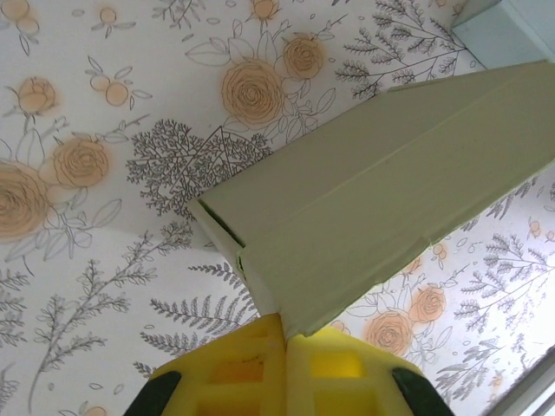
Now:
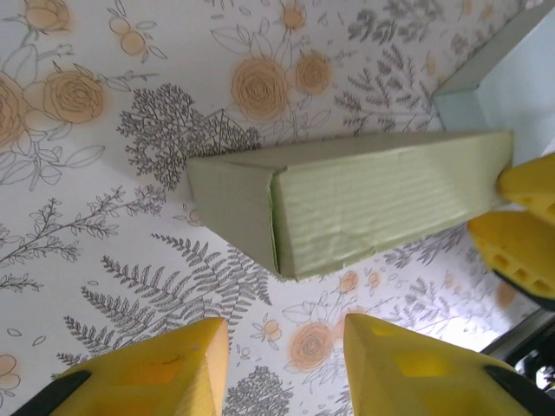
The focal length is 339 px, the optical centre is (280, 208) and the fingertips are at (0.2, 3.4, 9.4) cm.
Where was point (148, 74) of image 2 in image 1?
[139, 117]
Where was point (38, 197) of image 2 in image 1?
[79, 262]
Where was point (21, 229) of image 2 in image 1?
[73, 294]
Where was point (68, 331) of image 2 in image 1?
[141, 375]
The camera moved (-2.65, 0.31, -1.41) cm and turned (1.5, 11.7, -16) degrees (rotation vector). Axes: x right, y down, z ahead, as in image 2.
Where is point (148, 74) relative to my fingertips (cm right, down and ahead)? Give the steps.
Same point in image 1: (139, 117)
Lens distortion: small
With the camera's turn undone = (139, 117) rotated by (-1.5, -11.7, 16) degrees = (86, 68)
Disparity in x = 86 - 148 = -62 px
Pixels from centre = 86 - 280 = -194 px
Depth = (focal length * move right - pixels from centre * move ahead) / disparity = (339 * (-2.65) - (-194) * (-1.41)) / (-62) = (-898.35 - 273.54) / (-62) = -1171.89 / (-62) = 18.9 cm
Right of the camera = (x - centre x) * depth / focal length = (148 - 280) * 18.9 / 339 = -7.4 cm
Down from the camera = (y - centre y) * depth / focal length = (74 - 208) * 18.9 / 339 = -7.5 cm
Offset = (right, down, depth) - fingertips = (-7.4, -7.5, 18.9) - (0.2, 3.4, 9.4) = (-7.6, -10.9, 9.5) cm
Between the fingers? no
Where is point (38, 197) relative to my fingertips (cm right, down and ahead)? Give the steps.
Same point in image 1: (79, 262)
Lens distortion: small
With the camera's turn undone = (79, 262) rotated by (-1.5, -11.7, 16) degrees = (-39, 203)
Disparity in x = -39 - 38 = -77 px
Pixels from centre = -39 - 280 = -319 px
Depth = (focal length * move right - pixels from centre * move ahead) / disparity = (339 * (-2.65) - (-319) * (-1.41)) / (-77) = (-898.35 - 449.79) / (-77) = -1348.14 / (-77) = 17.5 cm
Right of the camera ≈ -12.7 cm
Down from the camera ≈ -0.6 cm
Offset = (right, down, depth) - fingertips = (-12.7, -0.6, 17.5) - (0.2, 3.4, 9.4) = (-12.9, -4.0, 8.1) cm
Between the fingers? no
